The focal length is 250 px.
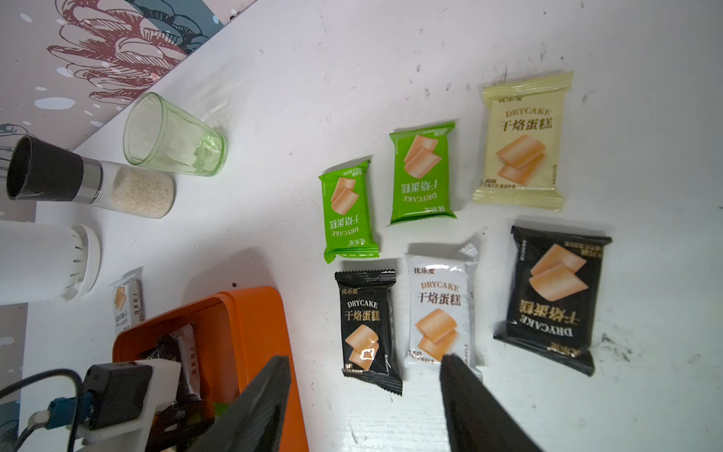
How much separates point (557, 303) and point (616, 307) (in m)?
0.04

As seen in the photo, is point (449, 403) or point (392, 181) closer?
point (449, 403)

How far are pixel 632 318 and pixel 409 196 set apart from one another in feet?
0.51

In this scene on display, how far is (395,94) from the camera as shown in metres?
0.24

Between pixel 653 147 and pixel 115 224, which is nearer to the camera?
pixel 653 147

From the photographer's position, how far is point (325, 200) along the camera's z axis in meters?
0.24

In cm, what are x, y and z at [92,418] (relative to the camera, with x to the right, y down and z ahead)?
(-15.6, 10.6, 14.7)

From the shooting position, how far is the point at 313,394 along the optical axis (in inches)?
9.23

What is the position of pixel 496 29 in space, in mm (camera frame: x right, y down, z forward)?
(111, -148, 207)

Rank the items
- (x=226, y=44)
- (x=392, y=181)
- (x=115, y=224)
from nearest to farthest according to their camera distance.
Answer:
(x=392, y=181) → (x=226, y=44) → (x=115, y=224)

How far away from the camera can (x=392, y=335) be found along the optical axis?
0.20 m

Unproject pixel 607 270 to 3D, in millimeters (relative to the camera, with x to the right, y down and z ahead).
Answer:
(157, 28, 161)

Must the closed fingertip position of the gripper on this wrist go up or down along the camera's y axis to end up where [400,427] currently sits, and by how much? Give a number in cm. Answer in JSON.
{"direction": "down", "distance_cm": 10.0}

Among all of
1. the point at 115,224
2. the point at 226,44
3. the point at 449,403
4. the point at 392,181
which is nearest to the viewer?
the point at 449,403

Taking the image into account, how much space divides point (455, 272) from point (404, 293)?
0.153 ft

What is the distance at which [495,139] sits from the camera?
0.18m

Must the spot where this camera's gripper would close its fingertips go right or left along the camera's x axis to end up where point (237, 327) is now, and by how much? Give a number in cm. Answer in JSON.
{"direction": "left", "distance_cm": 10.1}

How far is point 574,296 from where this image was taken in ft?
0.51

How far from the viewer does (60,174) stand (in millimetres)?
258

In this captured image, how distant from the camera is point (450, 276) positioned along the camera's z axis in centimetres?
18.4

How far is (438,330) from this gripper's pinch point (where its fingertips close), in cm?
10.7

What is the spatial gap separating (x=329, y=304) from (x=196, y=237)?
0.21m

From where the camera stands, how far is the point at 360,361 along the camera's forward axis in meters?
0.20

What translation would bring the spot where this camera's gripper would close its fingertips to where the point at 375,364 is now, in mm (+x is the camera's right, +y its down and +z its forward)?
(11, 53, 105)

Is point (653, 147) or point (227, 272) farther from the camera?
point (227, 272)

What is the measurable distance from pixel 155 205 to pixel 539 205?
1.405ft

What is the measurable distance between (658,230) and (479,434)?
7.15 inches
